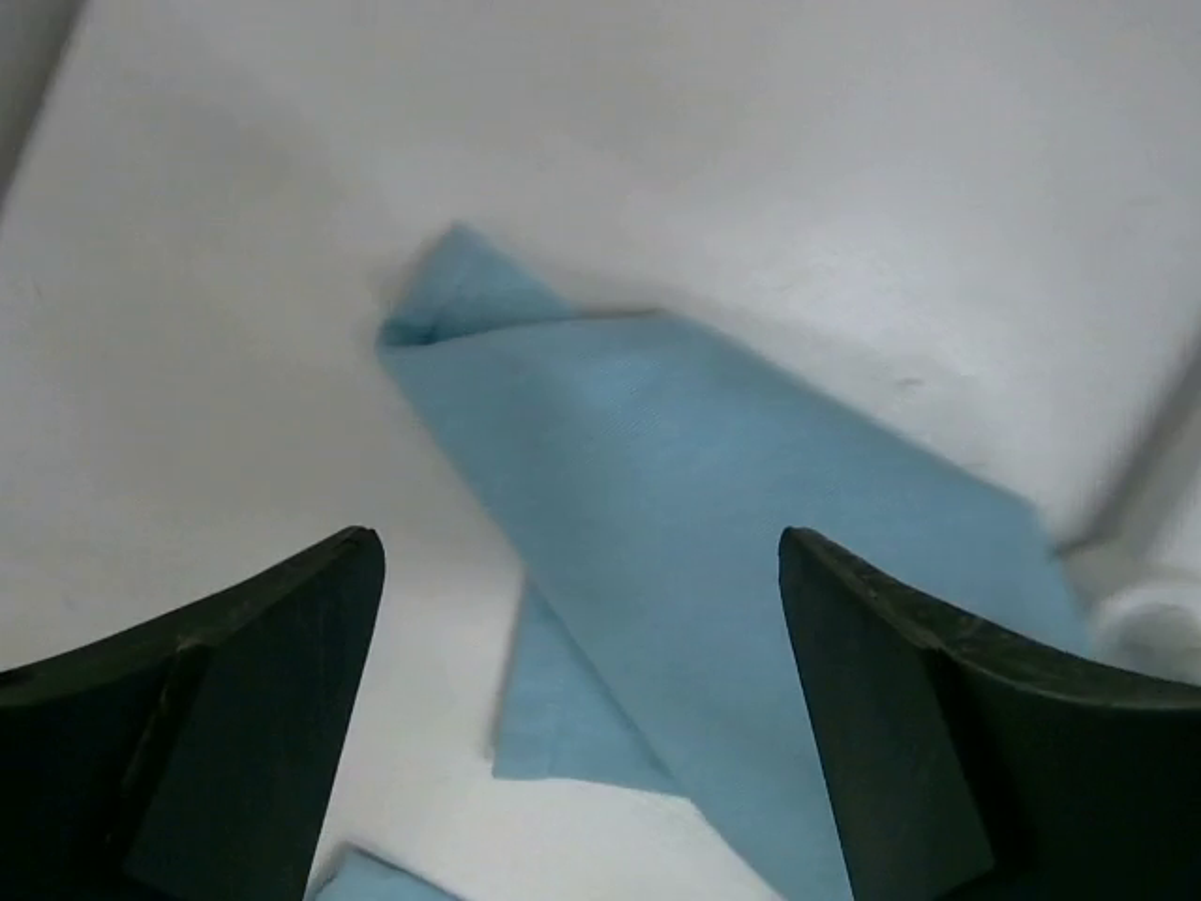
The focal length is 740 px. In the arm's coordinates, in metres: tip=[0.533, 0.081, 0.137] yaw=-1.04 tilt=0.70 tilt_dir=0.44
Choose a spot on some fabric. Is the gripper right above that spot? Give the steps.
Fabric: pixel (640, 455)
Spot straight below the gripper: (564, 445)
Error right in the image ≈ 0.027 m
Error up in the image ≈ -0.004 m
Image right, in the arm's axes = (cos(yaw), sin(yaw)) = (cos(-1.04), sin(-1.04)) = (0.506, -0.862)
Image up, in the arm's axes = (-sin(yaw), cos(yaw)) = (0.862, 0.506)
Move = error right * image right + error up * image up = 0.027 * (0.506, -0.862) + (-0.004) * (0.862, 0.506) = (0.010, -0.025) m
Target = tip + move = (0.533, 0.081) + (0.010, -0.025) = (0.543, 0.056) m
Distance to move = sqrt(0.010^2 + (-0.025)^2) = 0.027 m
Lined up (within 0.02 m)? 0.027 >= 0.02, so no
